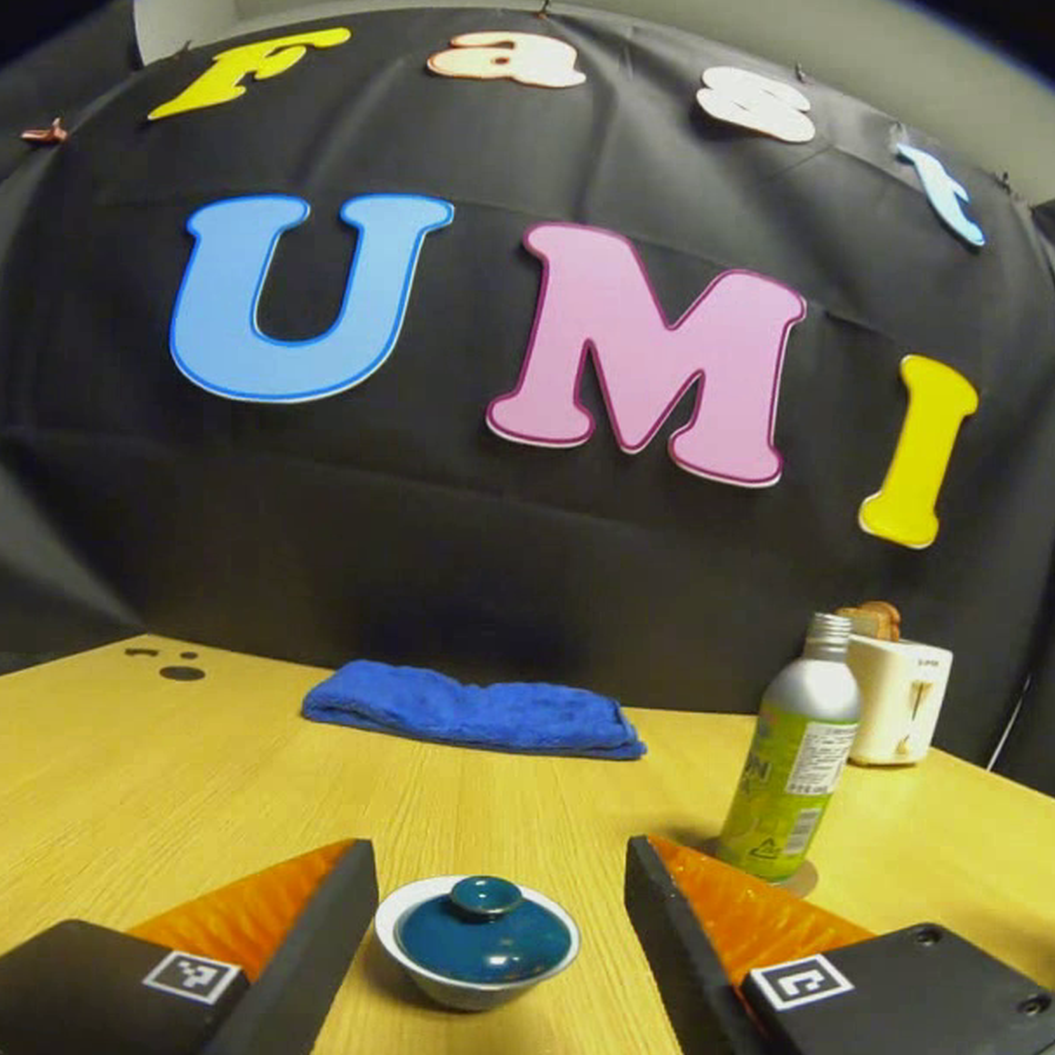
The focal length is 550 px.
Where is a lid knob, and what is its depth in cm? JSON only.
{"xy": [487, 899], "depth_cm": 15.8}
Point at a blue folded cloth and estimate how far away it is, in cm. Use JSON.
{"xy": [477, 711], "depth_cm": 52.6}
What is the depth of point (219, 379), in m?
0.525
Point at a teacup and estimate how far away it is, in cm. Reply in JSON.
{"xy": [477, 970], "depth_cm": 13.5}
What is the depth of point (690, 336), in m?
0.565
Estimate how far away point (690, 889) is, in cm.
11.3
